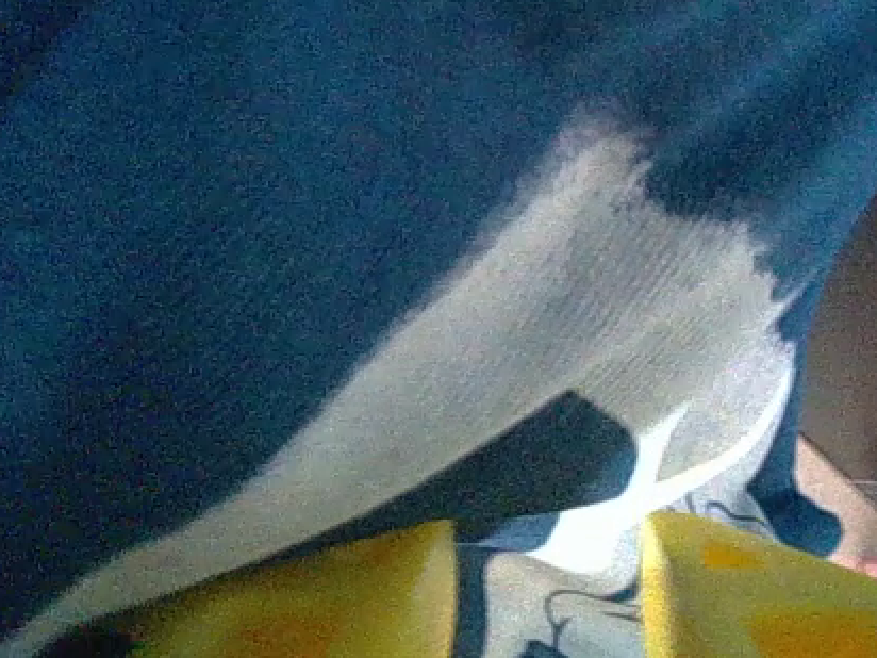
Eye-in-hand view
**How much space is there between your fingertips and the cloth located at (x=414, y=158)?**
2.0 inches

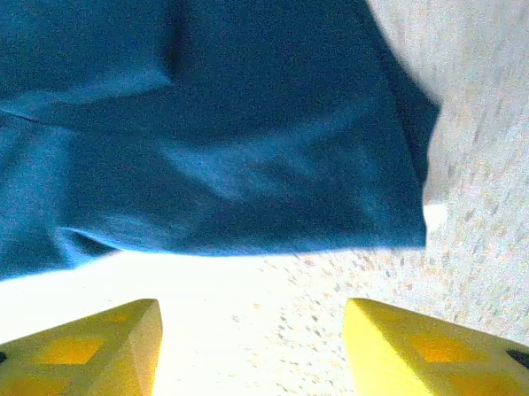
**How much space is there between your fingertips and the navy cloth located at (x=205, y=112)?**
3.7 inches

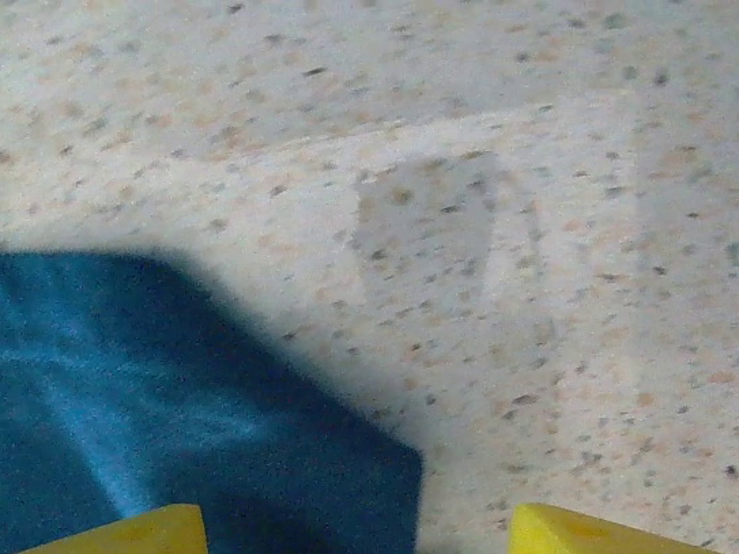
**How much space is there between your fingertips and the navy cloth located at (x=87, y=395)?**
2.8 inches

